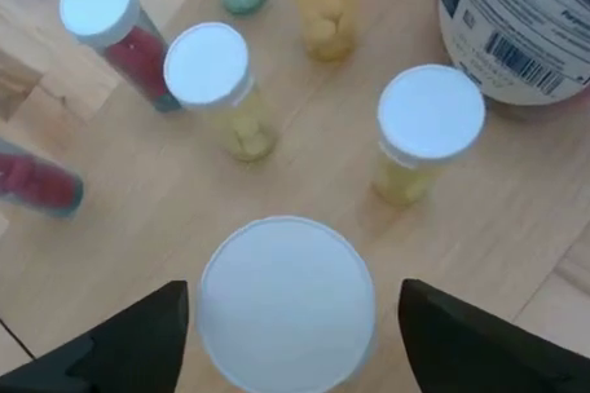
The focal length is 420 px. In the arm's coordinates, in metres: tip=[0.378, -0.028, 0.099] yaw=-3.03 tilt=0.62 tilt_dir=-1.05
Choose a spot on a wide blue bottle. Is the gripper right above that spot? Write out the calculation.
Wide blue bottle: at (537, 39)
Going straight down, the gripper lands at: (296, 298)
Offset right in the image ≈ 0.074 m
Offset up in the image ≈ 0.082 m
Image right, in the arm's axes = (cos(yaw), sin(yaw)) = (cos(-3.03), sin(-3.03)) = (-0.994, -0.111)
Image up, in the arm's axes = (-sin(yaw), cos(yaw)) = (0.111, -0.994)
Move = offset right × image right + offset up × image up = 0.074 × (-0.994, -0.111) + 0.082 × (0.111, -0.994) = (-0.064, -0.090) m
Goal = tip + move = (0.378, -0.028) + (-0.064, -0.090) = (0.314, -0.118) m
Distance to move = √((-0.064)² + (-0.090)²) = 0.110 m
Lined up (within 0.02 m)? 0.110 ≥ 0.02, so no
